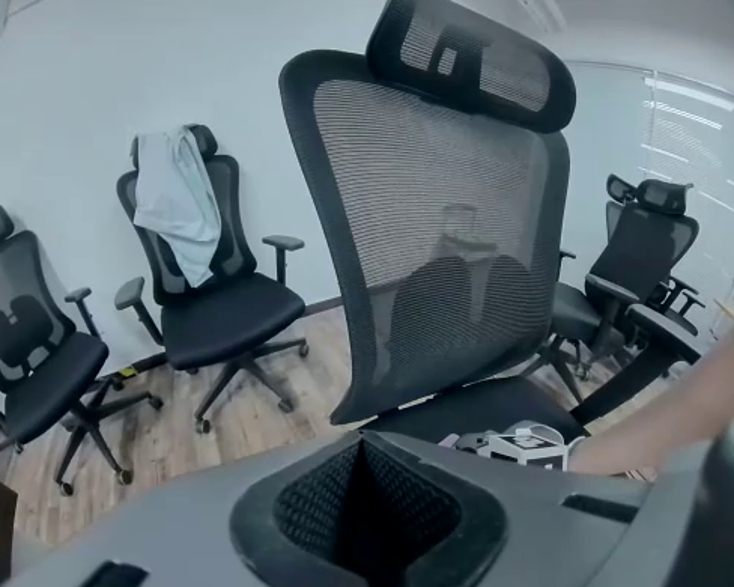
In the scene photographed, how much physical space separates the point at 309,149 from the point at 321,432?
0.901m

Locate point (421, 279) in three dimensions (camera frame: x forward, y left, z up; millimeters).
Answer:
(302, -73, 20)

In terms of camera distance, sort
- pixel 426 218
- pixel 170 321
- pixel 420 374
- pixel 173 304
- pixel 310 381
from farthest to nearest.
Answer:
pixel 310 381 > pixel 173 304 > pixel 170 321 > pixel 420 374 > pixel 426 218

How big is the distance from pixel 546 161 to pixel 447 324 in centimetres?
36.4

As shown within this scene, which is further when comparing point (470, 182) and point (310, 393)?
point (310, 393)

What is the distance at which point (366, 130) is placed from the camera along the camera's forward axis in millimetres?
242

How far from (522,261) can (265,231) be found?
1133 millimetres

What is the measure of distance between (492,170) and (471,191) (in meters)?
0.060

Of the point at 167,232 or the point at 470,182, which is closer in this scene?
the point at 470,182

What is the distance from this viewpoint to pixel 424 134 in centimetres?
26.9

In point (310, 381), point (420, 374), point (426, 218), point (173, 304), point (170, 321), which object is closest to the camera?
point (426, 218)

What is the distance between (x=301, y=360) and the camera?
112.5 cm

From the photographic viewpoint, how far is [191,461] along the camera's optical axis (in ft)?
1.941

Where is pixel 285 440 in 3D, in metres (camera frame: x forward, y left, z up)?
(0.735, 0.317, -0.562)

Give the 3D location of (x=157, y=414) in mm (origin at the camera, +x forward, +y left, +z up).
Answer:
(733, 995, -544)

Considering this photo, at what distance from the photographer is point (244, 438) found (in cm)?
72.0

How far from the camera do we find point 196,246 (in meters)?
0.789

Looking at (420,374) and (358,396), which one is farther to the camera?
(420,374)

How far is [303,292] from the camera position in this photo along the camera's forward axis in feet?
4.552

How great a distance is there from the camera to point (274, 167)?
3.359 feet

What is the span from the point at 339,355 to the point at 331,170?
105.1 cm

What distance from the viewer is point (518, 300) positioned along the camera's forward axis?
1.227ft

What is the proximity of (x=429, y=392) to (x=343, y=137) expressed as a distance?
0.391m
